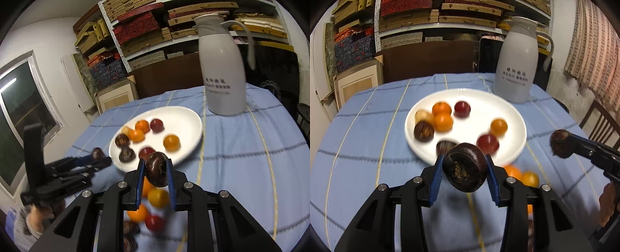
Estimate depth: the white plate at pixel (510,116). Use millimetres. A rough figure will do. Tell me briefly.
285mm or so.
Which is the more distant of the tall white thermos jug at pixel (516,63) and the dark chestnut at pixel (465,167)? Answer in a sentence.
I think the tall white thermos jug.
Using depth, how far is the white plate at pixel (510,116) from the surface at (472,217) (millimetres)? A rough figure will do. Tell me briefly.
approx 238mm
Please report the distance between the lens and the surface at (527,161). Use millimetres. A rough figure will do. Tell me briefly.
215mm from the camera.
